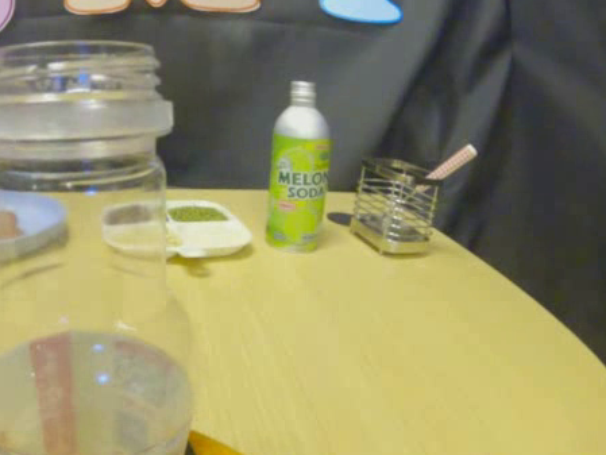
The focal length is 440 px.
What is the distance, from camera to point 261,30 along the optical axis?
0.717 meters

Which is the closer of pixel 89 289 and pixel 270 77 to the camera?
pixel 89 289

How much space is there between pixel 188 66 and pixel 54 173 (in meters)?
0.729

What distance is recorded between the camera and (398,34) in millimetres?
772

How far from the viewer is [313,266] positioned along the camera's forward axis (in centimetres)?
45.2

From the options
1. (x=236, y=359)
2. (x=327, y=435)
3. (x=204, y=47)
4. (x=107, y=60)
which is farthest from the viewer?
(x=204, y=47)

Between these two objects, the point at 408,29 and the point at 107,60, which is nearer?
the point at 107,60

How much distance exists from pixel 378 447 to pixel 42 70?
26.0 centimetres

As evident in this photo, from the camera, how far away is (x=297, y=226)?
46.3 cm

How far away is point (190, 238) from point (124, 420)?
1.226ft

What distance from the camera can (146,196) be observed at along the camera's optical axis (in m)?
0.082

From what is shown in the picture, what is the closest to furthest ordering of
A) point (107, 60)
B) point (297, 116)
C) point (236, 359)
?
point (107, 60) < point (236, 359) < point (297, 116)

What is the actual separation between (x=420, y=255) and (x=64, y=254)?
493 mm

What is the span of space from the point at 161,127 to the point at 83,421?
2.85 inches

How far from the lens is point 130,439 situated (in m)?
0.082

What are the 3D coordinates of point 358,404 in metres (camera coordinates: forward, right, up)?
(0.269, 0.046, -0.125)

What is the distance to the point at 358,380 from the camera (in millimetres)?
295

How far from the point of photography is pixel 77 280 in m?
0.075

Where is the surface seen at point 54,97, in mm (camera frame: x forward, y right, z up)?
(67, -41, 28)

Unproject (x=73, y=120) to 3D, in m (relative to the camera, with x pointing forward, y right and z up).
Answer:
(0.068, -0.038, 0.023)

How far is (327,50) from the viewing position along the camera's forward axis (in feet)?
2.487

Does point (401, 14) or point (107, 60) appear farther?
point (401, 14)
